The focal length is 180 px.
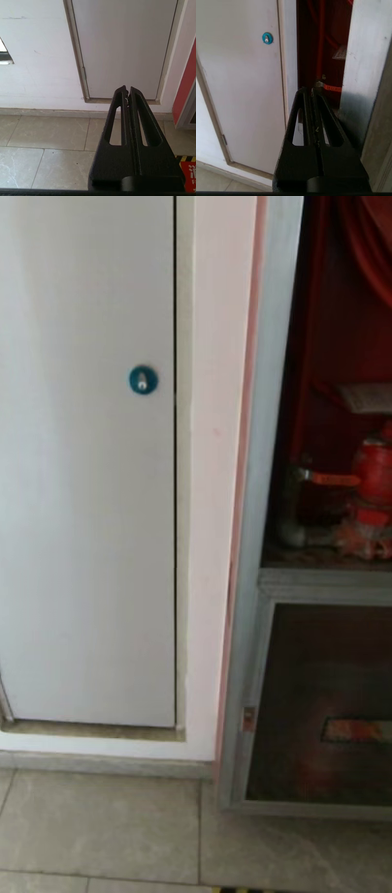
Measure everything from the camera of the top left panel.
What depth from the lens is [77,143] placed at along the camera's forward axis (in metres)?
1.335

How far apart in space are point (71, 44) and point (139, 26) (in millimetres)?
386

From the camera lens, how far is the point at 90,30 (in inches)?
37.60

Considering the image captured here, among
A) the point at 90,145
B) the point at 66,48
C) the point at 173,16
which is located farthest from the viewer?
the point at 90,145

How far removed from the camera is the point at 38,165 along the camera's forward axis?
125.6cm

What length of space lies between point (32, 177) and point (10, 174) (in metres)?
0.161

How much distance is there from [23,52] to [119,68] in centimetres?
58.3

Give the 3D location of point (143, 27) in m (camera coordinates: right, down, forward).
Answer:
(0.238, -0.367, 0.911)

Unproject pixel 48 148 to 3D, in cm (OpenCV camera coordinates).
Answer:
(-35.9, 37.0, 133.0)

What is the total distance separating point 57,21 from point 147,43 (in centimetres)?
48.7

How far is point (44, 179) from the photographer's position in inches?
46.80

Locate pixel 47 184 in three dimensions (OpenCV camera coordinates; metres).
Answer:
(-0.323, 0.561, 1.168)

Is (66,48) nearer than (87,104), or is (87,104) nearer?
(66,48)

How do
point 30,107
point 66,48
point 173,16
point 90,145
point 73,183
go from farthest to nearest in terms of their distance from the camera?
point 30,107, point 90,145, point 73,183, point 66,48, point 173,16

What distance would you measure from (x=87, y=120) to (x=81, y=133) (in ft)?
0.411

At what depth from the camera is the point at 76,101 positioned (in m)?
1.363

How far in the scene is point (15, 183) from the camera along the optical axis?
1.192 m

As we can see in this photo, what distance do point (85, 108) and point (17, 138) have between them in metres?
0.572

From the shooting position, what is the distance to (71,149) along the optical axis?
4.279 feet

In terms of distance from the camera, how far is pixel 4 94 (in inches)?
54.98

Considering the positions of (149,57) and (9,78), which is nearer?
(149,57)

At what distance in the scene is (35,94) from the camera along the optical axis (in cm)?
136.0

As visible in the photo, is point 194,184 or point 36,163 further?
point 36,163
